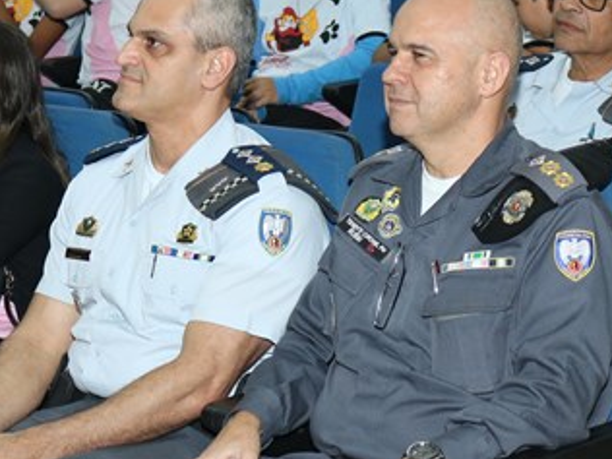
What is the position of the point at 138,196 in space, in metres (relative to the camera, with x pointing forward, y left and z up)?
(3.01, 0.25, 0.05)

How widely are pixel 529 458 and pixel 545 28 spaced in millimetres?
1820

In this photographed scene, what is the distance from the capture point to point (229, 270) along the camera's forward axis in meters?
2.84

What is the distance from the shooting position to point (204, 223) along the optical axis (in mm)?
2900

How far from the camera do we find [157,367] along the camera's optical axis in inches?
115

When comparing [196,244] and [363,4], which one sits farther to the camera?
[363,4]

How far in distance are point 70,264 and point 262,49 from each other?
2.33 metres

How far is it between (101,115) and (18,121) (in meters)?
0.20

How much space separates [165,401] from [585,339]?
0.65 m

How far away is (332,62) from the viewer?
16.5ft

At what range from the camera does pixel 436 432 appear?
256 cm

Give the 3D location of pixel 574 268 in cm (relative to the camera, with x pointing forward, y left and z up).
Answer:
(250, -33, -5)

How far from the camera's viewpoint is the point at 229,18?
9.84ft

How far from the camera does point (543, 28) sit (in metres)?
4.09

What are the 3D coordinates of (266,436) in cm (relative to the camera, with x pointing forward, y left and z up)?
(272, 5, -28)

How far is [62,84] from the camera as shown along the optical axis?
566 cm

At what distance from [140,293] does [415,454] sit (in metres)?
0.63

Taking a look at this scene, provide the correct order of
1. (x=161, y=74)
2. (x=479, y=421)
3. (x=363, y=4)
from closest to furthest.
(x=479, y=421) → (x=161, y=74) → (x=363, y=4)

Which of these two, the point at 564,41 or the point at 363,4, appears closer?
the point at 564,41

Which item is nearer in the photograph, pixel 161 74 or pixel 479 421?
pixel 479 421

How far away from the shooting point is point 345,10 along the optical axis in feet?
17.0

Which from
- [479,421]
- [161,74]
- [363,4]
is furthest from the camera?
[363,4]

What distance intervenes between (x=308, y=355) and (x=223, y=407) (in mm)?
137
